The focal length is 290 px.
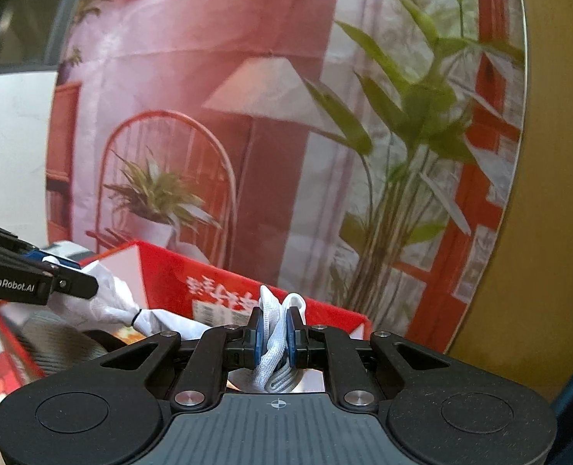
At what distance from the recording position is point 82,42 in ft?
1.86

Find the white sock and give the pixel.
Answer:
(271,347)

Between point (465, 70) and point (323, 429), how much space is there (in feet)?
1.89

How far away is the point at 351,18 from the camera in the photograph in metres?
0.42

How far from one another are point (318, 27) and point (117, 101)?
1.653ft

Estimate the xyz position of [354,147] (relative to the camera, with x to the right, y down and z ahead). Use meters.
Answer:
(0.121, -0.151, 0.486)

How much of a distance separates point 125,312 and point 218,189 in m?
0.39

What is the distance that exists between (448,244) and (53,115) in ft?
3.76

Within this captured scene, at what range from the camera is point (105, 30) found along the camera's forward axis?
0.54 metres

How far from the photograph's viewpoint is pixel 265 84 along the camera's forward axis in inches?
19.43

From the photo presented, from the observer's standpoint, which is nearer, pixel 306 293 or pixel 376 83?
pixel 376 83

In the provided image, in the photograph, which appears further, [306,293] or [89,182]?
[89,182]

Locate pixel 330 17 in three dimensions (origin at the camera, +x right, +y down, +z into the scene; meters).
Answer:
(0.085, -0.404, 0.428)

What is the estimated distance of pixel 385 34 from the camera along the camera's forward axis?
0.41 m

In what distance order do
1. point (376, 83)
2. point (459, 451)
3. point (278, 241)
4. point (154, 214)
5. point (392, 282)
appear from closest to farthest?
point (459, 451)
point (376, 83)
point (392, 282)
point (278, 241)
point (154, 214)

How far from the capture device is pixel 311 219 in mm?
541

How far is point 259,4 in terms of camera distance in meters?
0.45

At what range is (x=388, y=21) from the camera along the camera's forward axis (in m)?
0.40
